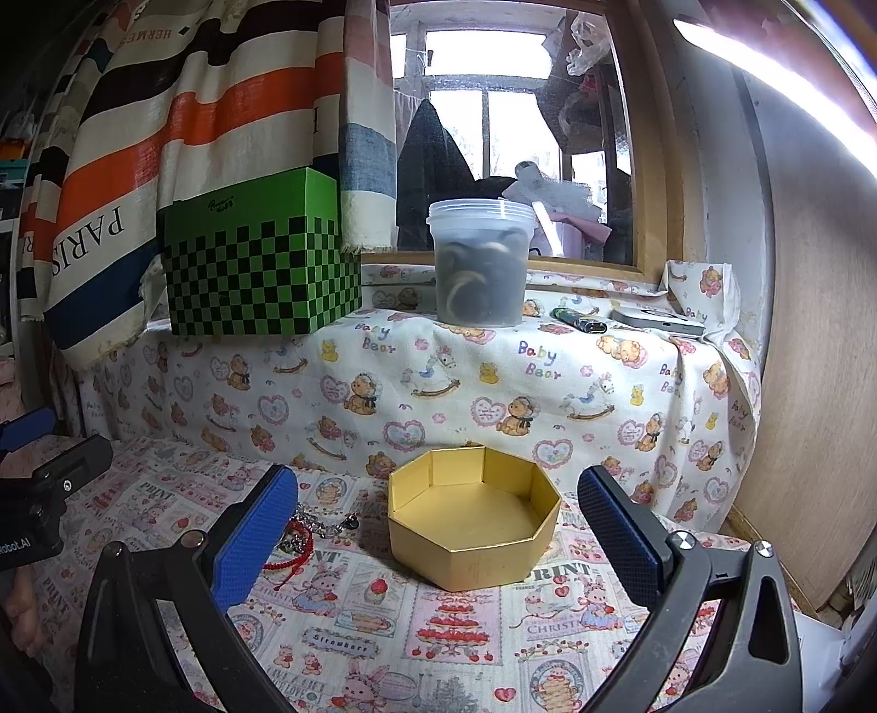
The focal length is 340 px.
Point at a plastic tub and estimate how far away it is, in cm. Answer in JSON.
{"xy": [482, 238], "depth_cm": 24.7}
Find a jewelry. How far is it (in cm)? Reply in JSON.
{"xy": [302, 526], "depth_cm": 22.8}
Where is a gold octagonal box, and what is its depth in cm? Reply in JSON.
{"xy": [473, 516], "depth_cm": 24.8}
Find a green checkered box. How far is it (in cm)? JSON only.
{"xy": [254, 258], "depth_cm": 22.8}
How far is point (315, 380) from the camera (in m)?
0.28
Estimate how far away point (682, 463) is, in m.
0.24
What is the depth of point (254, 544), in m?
0.07
